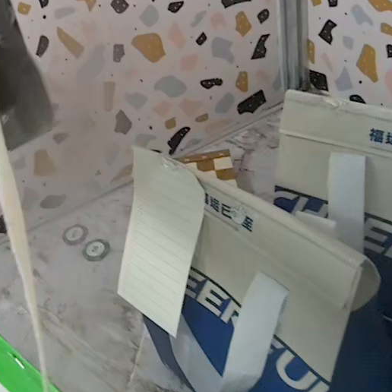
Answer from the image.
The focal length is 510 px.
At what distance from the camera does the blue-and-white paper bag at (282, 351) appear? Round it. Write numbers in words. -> thirty-nine centimetres
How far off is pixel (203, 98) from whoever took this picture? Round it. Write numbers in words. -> ninety-three centimetres
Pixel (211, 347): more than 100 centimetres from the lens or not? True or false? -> false
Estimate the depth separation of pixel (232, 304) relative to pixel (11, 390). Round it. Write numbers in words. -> twelve centimetres
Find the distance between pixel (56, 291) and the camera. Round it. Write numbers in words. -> sixty-nine centimetres
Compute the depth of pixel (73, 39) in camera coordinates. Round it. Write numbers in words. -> seventy-six centimetres
